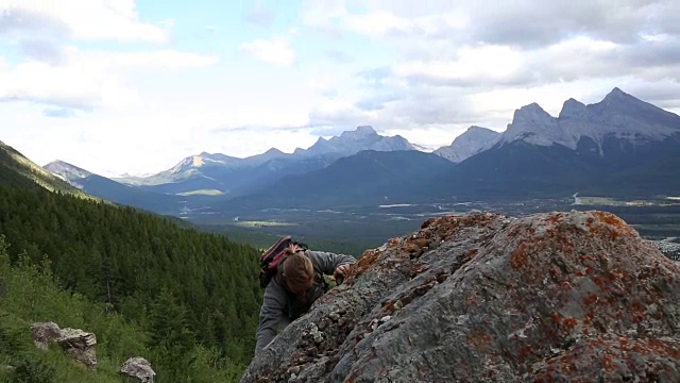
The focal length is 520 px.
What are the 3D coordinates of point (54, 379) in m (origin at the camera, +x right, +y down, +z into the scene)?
(-7.86, 5.16, 14.23)

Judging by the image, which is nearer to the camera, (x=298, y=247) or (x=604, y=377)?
(x=604, y=377)

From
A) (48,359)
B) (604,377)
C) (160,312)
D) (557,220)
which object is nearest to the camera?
(604,377)

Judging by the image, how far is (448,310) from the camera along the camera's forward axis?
512 cm

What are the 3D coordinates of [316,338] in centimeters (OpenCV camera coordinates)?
(-31, 188, 661)

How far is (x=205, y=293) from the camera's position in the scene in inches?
3051

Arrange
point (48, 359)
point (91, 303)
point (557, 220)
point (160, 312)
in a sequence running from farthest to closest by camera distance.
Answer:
point (91, 303)
point (160, 312)
point (48, 359)
point (557, 220)

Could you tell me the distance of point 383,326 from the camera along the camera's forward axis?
18.1 feet

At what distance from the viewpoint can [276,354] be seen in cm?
679

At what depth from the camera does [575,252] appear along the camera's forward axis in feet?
17.3

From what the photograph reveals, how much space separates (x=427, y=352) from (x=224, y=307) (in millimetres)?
74385

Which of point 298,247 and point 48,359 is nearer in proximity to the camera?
point 298,247

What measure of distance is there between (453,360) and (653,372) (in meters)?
1.66

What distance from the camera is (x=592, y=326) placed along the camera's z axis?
4816 mm

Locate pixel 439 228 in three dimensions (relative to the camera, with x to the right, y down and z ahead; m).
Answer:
(1.51, 0.56, 7.86)

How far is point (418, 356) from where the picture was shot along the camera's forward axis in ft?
15.9

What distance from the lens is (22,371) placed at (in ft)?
42.0

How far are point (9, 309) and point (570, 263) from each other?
98.2 ft

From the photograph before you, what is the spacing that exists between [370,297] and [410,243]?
3.96ft

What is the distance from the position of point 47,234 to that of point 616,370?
8265 centimetres

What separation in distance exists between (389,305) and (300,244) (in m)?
2.77

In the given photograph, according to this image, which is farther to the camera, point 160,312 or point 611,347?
point 160,312

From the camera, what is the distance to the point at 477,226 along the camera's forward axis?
7293 mm
